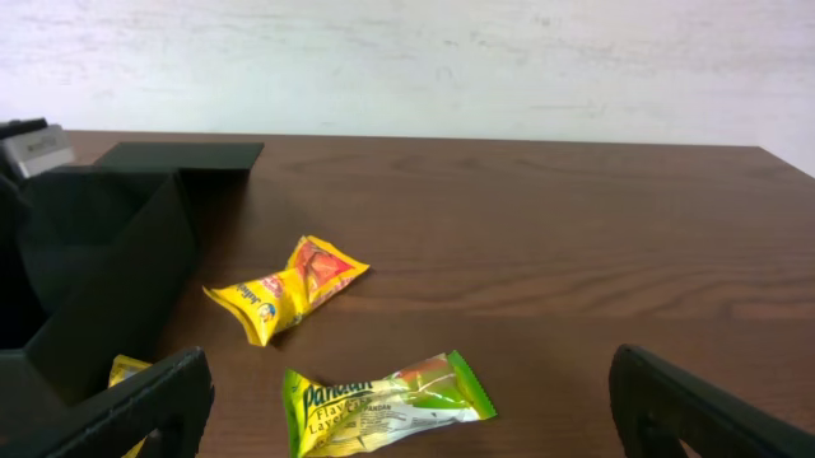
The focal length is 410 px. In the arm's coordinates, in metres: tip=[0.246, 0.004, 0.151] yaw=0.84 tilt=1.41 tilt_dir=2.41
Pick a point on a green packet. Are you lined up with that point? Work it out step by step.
Green packet: pixel (387, 401)
Spot straight below the gripper: below the picture
Gap right in the picture ≈ -0.009 m
Gap up in the picture ≈ 0.086 m
Picture right, in the arm's axes = (cos(yaw), sin(yaw)) = (cos(0.84), sin(0.84)) = (0.667, 0.745)
Picture up, in the arm's axes = (-sin(yaw), cos(yaw)) = (-0.745, 0.667)
Move = gap right · picture right + gap up · picture up = -0.009 · (0.667, 0.745) + 0.086 · (-0.745, 0.667) = (-0.070, 0.051) m
New position = tip + move = (0.246, 0.004) + (-0.070, 0.051) = (0.176, 0.055) m
Length of the move = √((-0.070)² + 0.051²) = 0.087 m
Lined up (within 0.02 m)? 0.087 ≥ 0.02, so no
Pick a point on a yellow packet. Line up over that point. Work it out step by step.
Yellow packet: pixel (287, 291)
Spot straight below the gripper: below the picture
Gap right in the picture ≈ -0.085 m
Gap up in the picture ≈ 0.164 m
Picture right, in the arm's axes = (cos(yaw), sin(yaw)) = (cos(0.84), sin(0.84)) = (0.667, 0.745)
Picture up, in the arm's axes = (-sin(yaw), cos(yaw)) = (-0.745, 0.667)
Move = gap right · picture right + gap up · picture up = -0.085 · (0.667, 0.745) + 0.164 · (-0.745, 0.667) = (-0.179, 0.046) m
New position = tip + move = (0.246, 0.004) + (-0.179, 0.046) = (0.067, 0.050) m
Length of the move = √((-0.179)² + 0.046²) = 0.185 m
Lined up before moving (within 0.02 m)? 0.185 ≥ 0.02, so no
